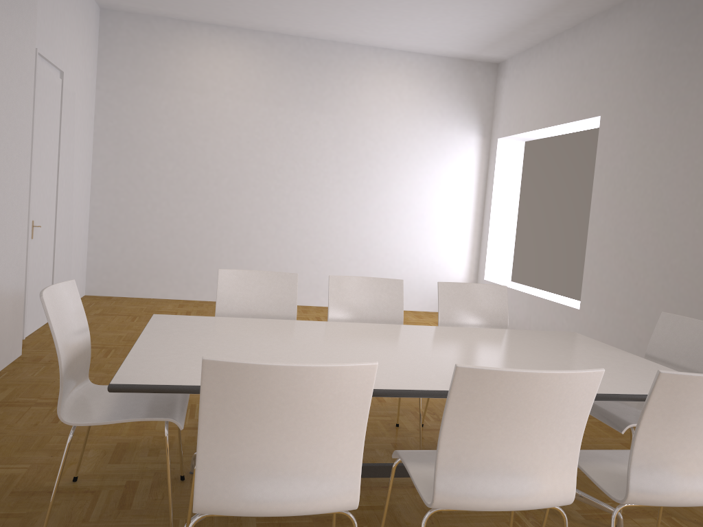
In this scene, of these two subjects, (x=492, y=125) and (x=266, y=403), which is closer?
(x=266, y=403)

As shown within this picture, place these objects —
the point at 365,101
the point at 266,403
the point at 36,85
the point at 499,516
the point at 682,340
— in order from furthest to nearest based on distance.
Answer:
the point at 365,101 → the point at 36,85 → the point at 682,340 → the point at 499,516 → the point at 266,403

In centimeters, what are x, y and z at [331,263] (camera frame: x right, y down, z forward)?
(-26, 18, 817)

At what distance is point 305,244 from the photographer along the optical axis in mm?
8086

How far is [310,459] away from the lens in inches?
67.6

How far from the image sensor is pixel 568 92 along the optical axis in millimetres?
6592

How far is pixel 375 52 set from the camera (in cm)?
805

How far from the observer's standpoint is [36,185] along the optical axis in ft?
17.3

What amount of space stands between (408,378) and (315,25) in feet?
19.6

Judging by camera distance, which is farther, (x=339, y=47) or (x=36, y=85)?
(x=339, y=47)

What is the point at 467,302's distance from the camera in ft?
12.8

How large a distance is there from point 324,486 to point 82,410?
1.19 meters

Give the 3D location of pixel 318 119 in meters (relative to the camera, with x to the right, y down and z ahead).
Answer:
(-0.44, -1.73, 7.98)

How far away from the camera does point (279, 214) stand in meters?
7.98

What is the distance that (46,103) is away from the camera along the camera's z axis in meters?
5.41

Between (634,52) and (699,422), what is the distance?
15.0 feet

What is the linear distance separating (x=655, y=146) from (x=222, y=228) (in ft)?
16.6

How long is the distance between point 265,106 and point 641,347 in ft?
17.0

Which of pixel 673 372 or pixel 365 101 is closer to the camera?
pixel 673 372

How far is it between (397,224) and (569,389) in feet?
21.5

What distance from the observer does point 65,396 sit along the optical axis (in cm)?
244

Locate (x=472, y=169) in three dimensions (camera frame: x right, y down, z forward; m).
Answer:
(1.68, -1.13, 8.46)

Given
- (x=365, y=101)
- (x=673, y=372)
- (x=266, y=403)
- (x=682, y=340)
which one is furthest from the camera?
(x=365, y=101)
